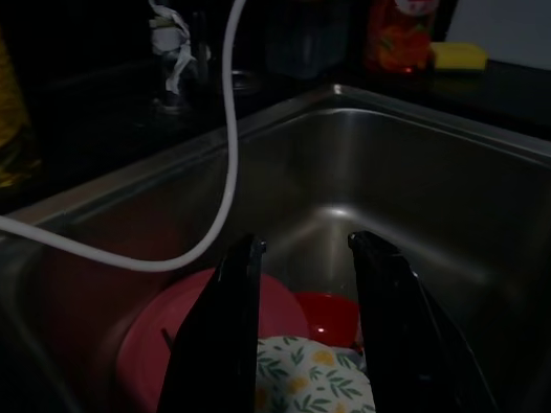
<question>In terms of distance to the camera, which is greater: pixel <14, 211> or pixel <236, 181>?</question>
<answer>pixel <236, 181></answer>
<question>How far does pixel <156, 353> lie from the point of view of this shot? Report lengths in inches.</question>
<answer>16.8 inches</answer>
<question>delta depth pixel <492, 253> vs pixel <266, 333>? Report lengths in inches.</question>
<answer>4.7 inches</answer>
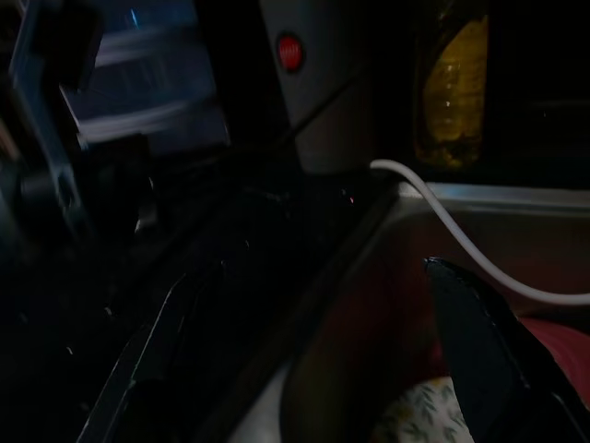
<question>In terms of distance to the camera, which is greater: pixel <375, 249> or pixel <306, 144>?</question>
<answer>pixel <306, 144></answer>
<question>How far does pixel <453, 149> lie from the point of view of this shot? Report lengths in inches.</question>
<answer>17.5 inches</answer>
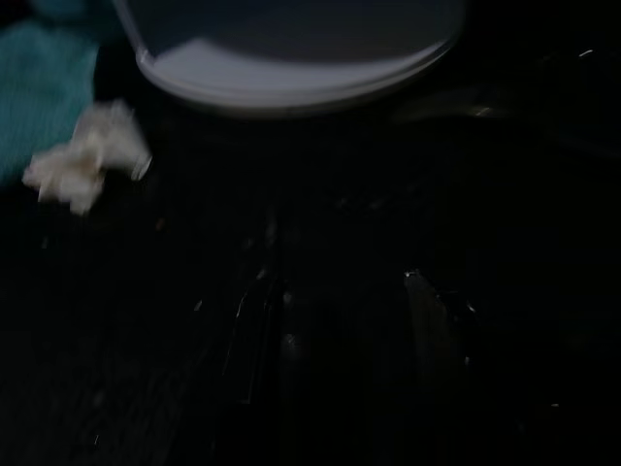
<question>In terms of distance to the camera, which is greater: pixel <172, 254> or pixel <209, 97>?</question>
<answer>pixel <209, 97></answer>
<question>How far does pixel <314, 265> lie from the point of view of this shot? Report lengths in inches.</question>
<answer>6.7 inches</answer>
